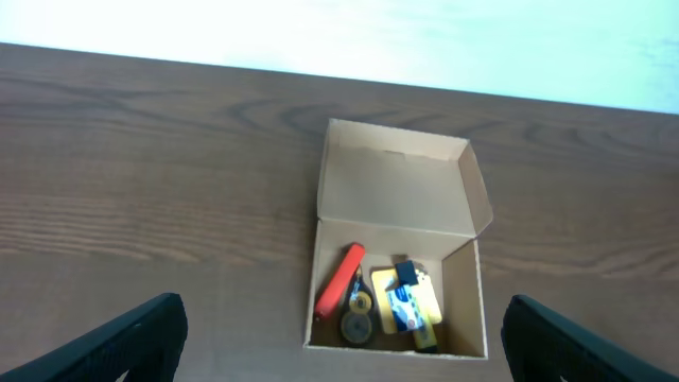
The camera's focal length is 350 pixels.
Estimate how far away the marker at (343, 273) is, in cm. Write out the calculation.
Real size ≈ 10.3 cm
Edges: (318, 316), (361, 245)
Size in pixels = √((361 − 318)² + (316 − 245)²) = 83 px
Depth = focal length × real size / size in pixels = 350 × 10.3 / 83 = 43.4 cm
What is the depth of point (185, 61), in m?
0.603
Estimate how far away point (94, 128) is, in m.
0.520
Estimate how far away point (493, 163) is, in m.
0.594
